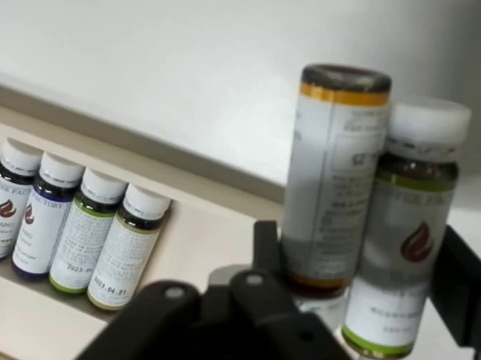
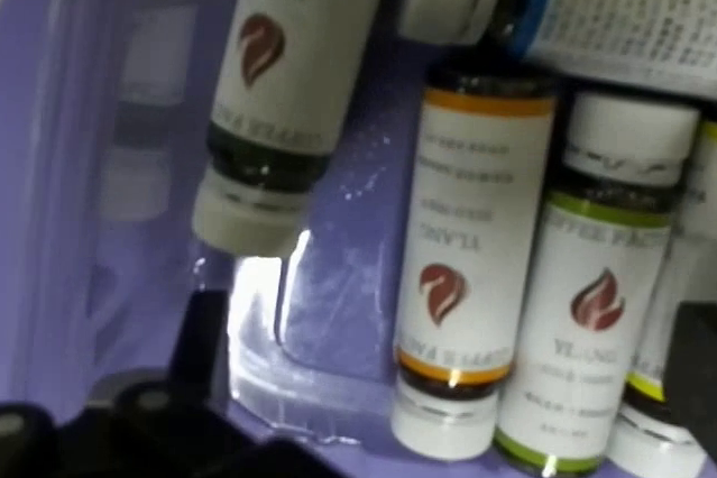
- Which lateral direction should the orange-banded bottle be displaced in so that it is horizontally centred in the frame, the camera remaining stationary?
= left
